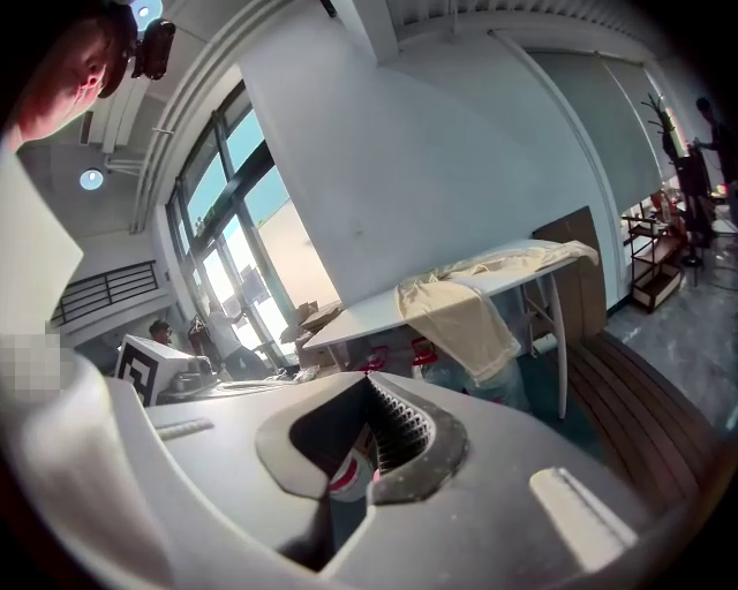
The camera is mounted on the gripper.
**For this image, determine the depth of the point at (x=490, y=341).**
0.455 m

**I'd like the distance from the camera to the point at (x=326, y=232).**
1.269 m

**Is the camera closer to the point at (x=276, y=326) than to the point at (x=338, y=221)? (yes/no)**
no

